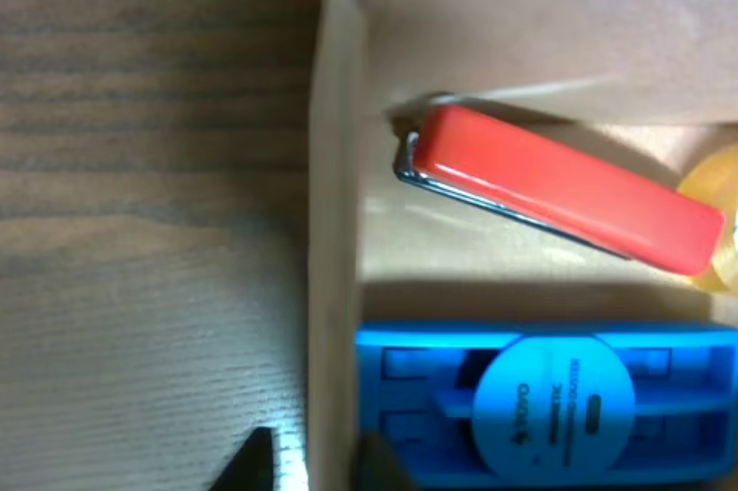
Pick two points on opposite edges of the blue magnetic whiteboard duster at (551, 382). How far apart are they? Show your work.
Actual size ≈ 4.9 cm
Edge pixels: (551, 486), (552, 326)
Size in pixels = √((552 − 551)² + (486 − 326)²) = 160 px
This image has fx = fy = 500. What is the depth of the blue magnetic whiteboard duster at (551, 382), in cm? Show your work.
Distance from the camera = focal length × actual size ÷ size in pixels = 500 × 4.9 ÷ 160 = 15.3 cm
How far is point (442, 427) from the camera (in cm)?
16.0
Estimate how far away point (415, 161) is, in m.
0.140
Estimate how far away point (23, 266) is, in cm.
17.0
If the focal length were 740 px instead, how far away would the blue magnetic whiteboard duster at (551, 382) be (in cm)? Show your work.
Distance from the camera = focal length × actual size ÷ size in pixels = 740 × 4.9 ÷ 160 = 22.7 cm
